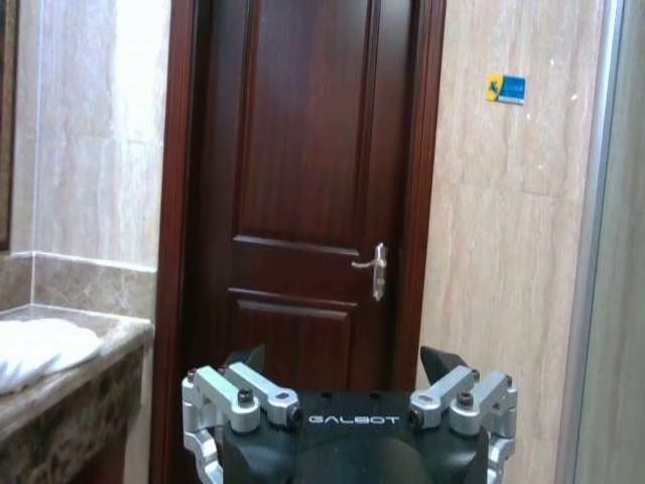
Would you say the towel lies more than 11 inches from where the camera is? (Y/N)
Answer: Y
Give the pixel coordinates of the door handle.
Answer: (375, 270)
